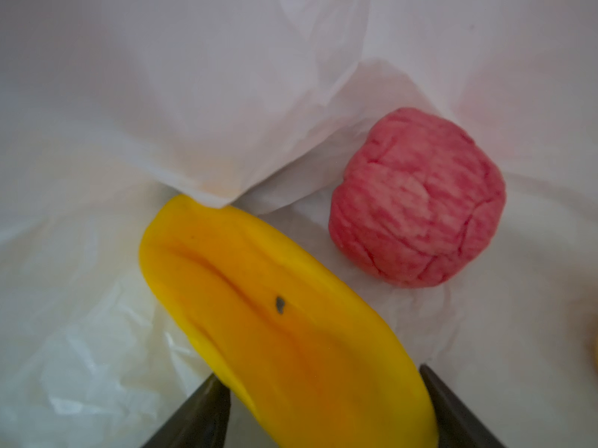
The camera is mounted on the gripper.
Along the gripper's pointing direction, the red-pink fruit at pixel (417, 196) lies ahead of the fingertips by 2.4cm.
The long yellow fruit at pixel (280, 310) lies at roughly 8.5cm from the camera.
Laterally, the long yellow fruit at pixel (280, 310) lies away from the gripper tips by 1.5cm to the left.
The gripper, to aim squarely at the long yellow fruit at pixel (280, 310), must move in the image up.
In the wrist camera view, aligning the jaws with the red-pink fruit at pixel (417, 196) takes a move of 3.3cm to the right and 5.9cm up.
